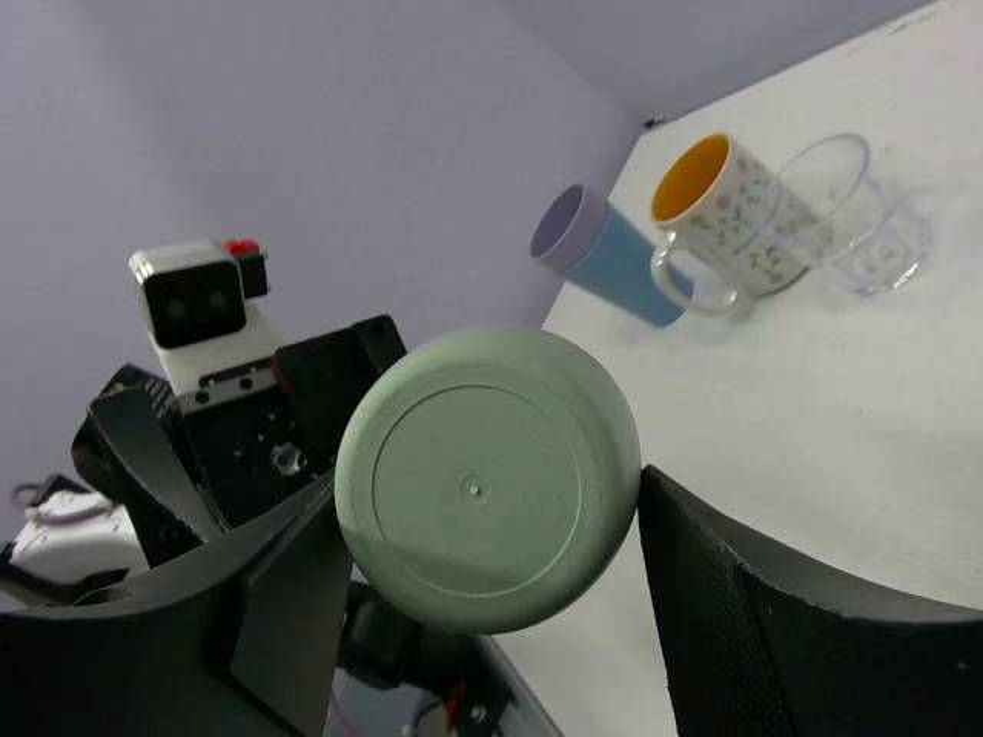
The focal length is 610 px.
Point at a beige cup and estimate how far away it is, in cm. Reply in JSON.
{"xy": [711, 206], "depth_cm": 45.4}
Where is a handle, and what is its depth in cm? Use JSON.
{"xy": [667, 244], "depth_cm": 48.7}
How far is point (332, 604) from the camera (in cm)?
11.2
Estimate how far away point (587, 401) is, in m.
0.106
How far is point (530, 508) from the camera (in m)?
0.107
